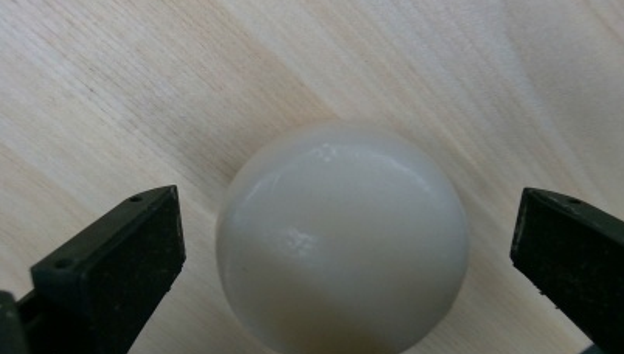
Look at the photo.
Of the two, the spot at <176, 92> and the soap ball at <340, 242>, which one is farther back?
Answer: spot at <176, 92>
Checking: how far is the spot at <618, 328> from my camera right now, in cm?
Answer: 6.2
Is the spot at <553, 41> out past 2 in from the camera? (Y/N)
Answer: Y
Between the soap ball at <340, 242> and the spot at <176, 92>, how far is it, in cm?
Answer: 7.2
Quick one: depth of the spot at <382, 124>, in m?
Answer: 0.110
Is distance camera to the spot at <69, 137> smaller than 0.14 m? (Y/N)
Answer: Y
